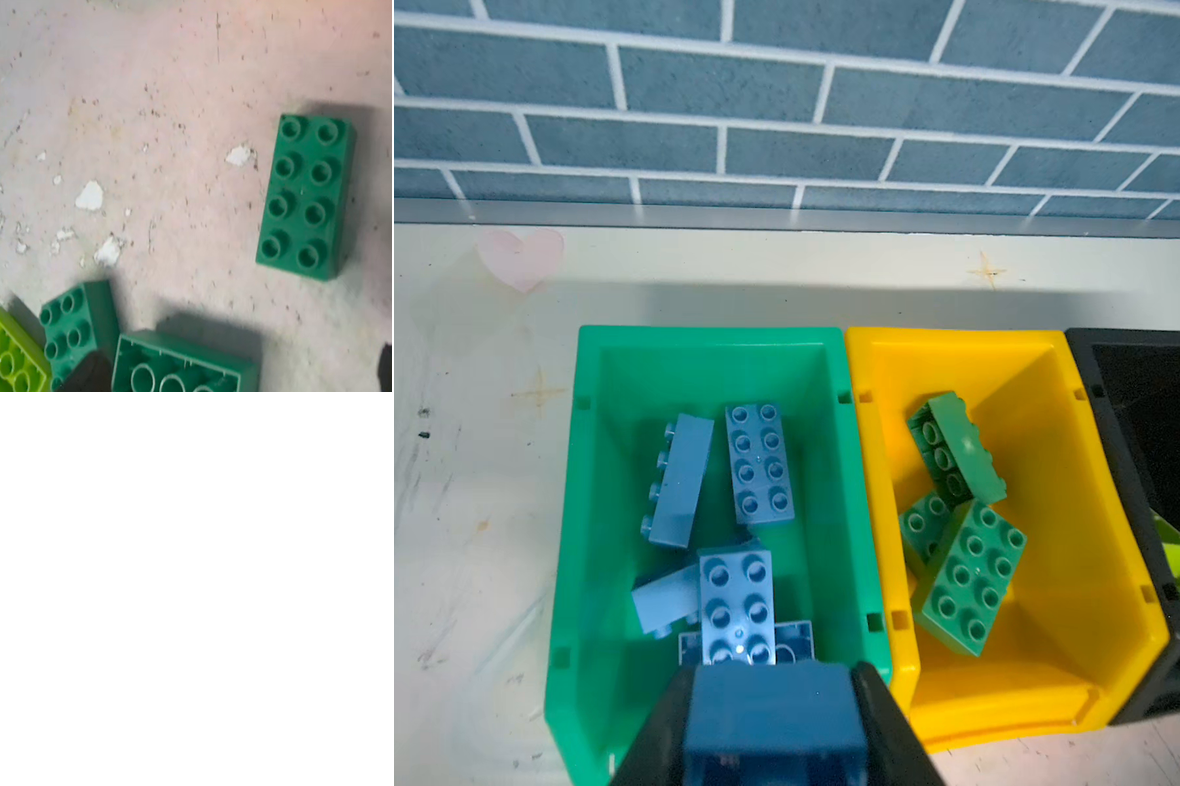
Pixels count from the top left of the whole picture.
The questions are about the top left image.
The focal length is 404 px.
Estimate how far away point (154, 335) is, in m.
0.20
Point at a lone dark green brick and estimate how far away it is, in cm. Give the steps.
Pixel: (305, 198)
Endpoints: (267, 189), (345, 202)
Span in the image = √((345 - 267)² + (202 - 189)²) = 79 px
True span ≈ 3.3 cm
Distance from the camera = focal length · true span / span in the image = 404 · 3.3 / 79 = 16.9 cm
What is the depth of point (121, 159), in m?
0.24
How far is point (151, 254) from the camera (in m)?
0.22
